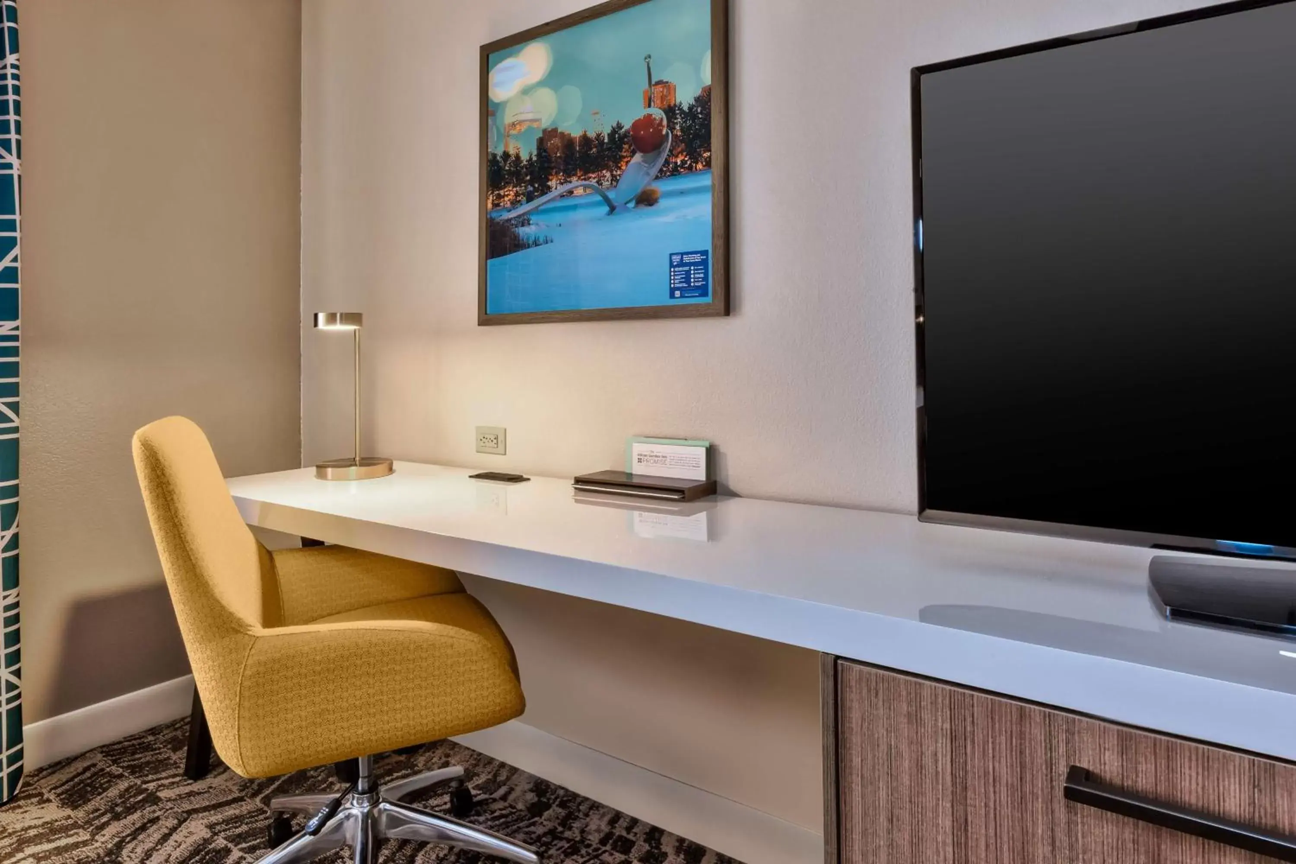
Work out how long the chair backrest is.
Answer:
0.55 m.
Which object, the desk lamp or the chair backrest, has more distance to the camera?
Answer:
The desk lamp.
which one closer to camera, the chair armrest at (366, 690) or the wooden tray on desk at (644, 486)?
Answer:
The chair armrest.
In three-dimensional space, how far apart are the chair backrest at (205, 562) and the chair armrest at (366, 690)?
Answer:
0.34 m.
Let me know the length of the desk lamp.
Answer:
0.43 m.
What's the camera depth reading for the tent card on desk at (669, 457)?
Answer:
1.92 m.
